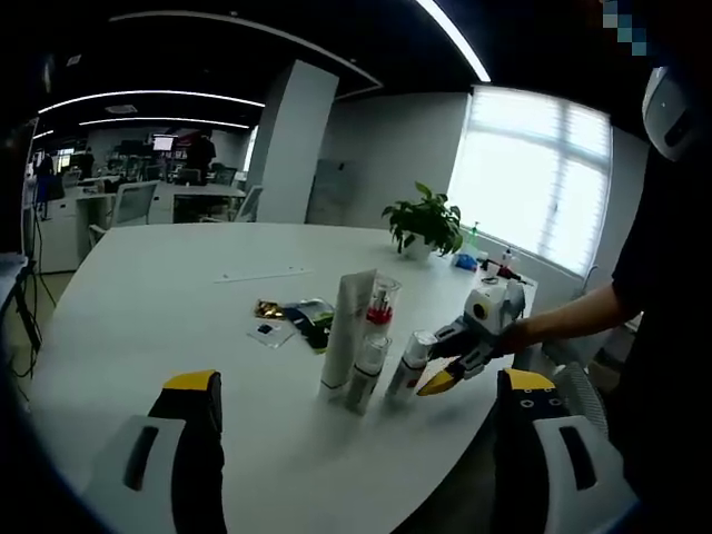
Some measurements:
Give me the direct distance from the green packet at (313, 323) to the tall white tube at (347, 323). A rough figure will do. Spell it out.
Twenty-three centimetres.

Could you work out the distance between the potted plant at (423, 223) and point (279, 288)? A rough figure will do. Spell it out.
Seventy-one centimetres.

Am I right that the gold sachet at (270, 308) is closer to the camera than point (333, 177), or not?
Yes.

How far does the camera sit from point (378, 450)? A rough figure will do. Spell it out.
Twenty-two centimetres.

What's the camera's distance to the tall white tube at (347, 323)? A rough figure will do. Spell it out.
Twenty-three centimetres.

